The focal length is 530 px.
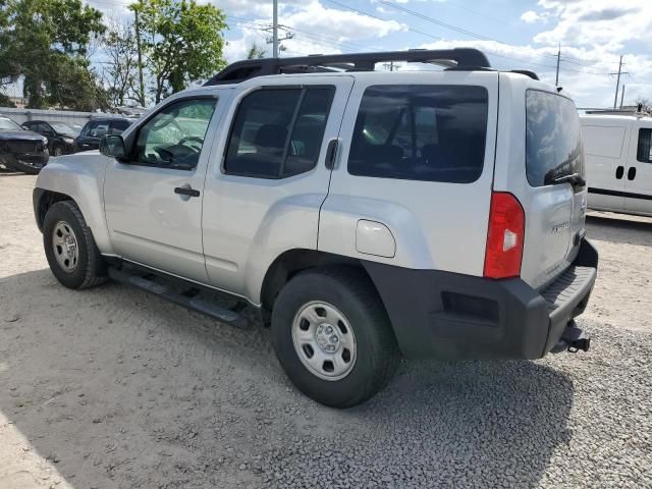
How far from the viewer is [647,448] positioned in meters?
2.83

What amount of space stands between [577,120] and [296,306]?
2.22 metres

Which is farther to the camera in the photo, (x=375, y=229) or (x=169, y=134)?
(x=169, y=134)

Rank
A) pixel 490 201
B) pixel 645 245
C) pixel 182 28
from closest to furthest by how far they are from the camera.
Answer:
pixel 490 201, pixel 645 245, pixel 182 28

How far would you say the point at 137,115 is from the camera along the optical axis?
23.4 metres

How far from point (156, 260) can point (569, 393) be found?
309 centimetres

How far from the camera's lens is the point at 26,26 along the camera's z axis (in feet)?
104

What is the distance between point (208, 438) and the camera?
282cm

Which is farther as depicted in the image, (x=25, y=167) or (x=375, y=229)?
(x=25, y=167)

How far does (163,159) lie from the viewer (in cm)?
397

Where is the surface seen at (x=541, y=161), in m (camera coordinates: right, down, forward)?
(1.14, -0.44, 2.78)

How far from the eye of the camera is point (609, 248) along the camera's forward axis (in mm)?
8055

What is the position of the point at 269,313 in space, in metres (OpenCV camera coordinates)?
(-0.37, 0.45, 3.45)

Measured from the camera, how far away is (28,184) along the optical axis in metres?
12.7

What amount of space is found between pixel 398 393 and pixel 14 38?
36.6m

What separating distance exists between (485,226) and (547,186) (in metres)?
0.57

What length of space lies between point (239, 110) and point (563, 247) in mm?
2234

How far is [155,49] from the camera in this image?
109 ft

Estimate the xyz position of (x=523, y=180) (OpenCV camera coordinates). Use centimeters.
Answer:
(96, -31, 256)

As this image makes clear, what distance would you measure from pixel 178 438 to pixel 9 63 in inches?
1435

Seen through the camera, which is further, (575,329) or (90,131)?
(90,131)

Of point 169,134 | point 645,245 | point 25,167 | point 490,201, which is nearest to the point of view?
point 490,201

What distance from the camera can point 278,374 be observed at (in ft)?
11.6
